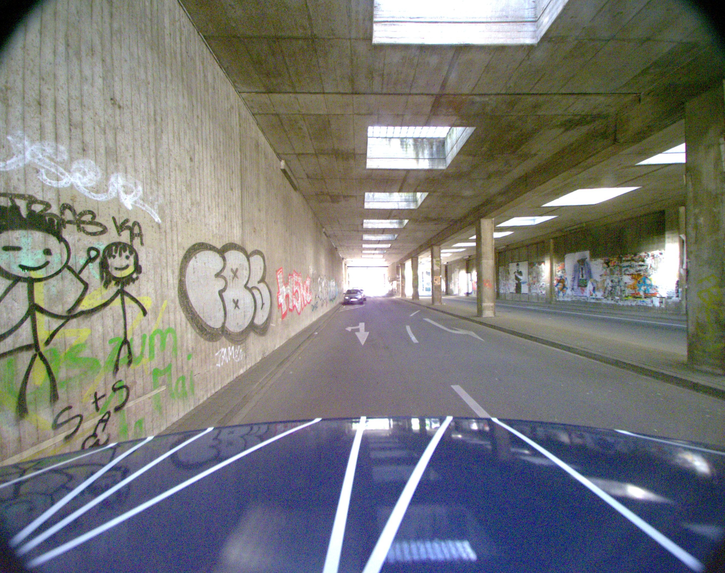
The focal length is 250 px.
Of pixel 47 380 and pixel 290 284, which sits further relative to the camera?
pixel 290 284

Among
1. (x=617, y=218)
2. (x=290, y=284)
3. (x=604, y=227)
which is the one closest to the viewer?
(x=290, y=284)

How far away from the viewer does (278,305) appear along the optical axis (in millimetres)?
6505

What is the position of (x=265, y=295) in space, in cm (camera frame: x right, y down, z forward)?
(-218, 13, 567)

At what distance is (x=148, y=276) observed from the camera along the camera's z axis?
256 cm

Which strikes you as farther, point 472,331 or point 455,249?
point 455,249

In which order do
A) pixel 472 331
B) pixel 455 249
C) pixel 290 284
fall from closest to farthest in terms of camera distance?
pixel 290 284 → pixel 472 331 → pixel 455 249

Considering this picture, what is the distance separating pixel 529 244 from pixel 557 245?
2579mm

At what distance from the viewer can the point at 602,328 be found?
869 cm

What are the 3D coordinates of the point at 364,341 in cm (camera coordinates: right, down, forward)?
(2, 160, 785)

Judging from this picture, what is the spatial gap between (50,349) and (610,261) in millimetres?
19529

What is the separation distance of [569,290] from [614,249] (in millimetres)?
3776

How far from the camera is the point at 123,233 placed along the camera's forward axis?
90.9 inches

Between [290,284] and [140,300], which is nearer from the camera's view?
[140,300]

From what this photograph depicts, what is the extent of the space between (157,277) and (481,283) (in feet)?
34.6

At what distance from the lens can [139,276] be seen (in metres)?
2.47

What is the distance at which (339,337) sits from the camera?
868cm

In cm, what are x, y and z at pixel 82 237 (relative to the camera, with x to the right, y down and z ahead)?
(-218, -40, 197)

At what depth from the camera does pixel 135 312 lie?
2403mm

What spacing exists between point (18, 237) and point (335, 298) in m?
19.1

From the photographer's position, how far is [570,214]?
12.3 m

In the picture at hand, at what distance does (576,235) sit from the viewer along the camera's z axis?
15720mm

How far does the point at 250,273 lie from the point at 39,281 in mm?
3194
